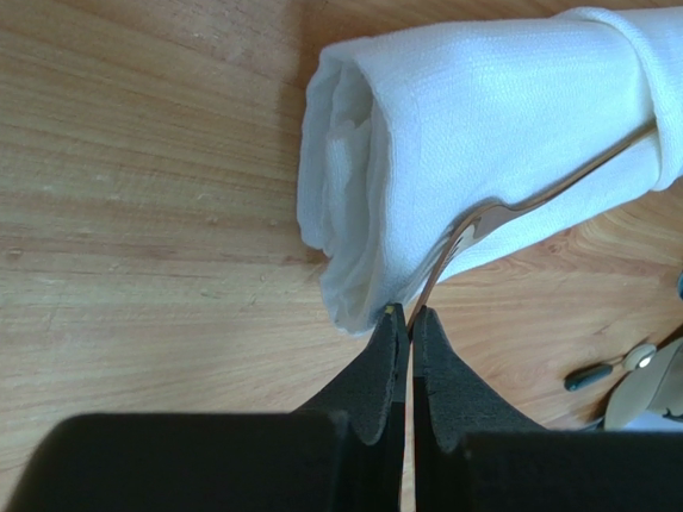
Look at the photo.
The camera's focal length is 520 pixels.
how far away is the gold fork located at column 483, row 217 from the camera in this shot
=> 146 millimetres
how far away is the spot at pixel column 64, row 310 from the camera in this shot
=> 126 millimetres
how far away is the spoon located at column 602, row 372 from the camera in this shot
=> 455 millimetres
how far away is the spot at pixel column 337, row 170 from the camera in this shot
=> 128 millimetres
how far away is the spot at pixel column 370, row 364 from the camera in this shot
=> 99 millimetres
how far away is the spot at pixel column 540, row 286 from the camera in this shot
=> 265 millimetres
